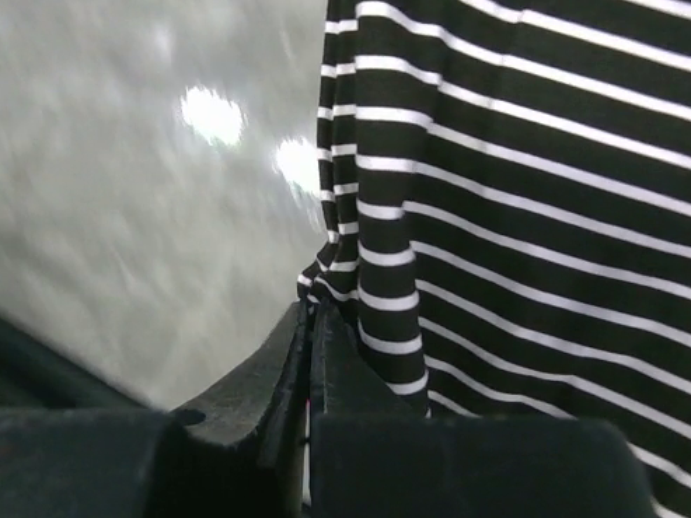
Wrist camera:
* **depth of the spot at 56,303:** 17.2 centimetres
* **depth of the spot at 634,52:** 11.3 centimetres
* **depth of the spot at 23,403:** 17.6 centimetres
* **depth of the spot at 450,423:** 3.3 centimetres
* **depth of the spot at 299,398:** 9.4 centimetres
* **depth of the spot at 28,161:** 16.1 centimetres
